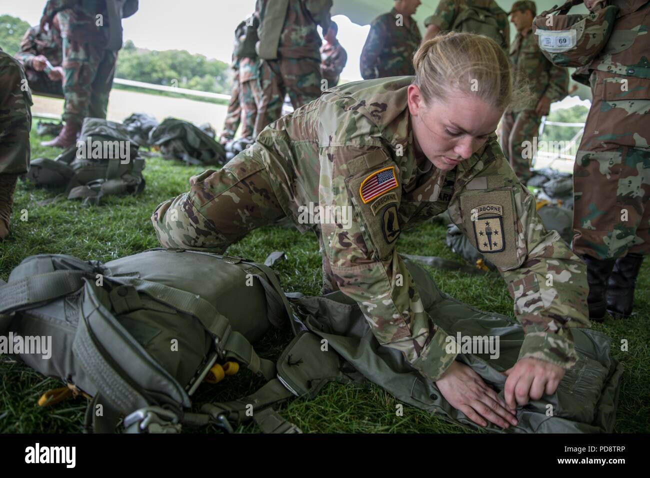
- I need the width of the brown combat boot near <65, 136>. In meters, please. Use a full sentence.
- Measured across, the brown combat boot near <65, 136> comes to 0.10 meters.
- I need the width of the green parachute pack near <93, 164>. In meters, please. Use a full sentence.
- Measured across, the green parachute pack near <93, 164> comes to 0.35 meters.
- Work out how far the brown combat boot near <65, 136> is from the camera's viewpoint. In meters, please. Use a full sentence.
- From where the picture was taken, the brown combat boot near <65, 136> is about 3.16 meters away.
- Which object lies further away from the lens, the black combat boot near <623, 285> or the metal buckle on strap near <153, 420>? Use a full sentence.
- As for the black combat boot near <623, 285> and the metal buckle on strap near <153, 420>, the farther away is the black combat boot.
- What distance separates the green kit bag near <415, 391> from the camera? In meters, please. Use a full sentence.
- The depth of the green kit bag near <415, 391> is 1.18 meters.
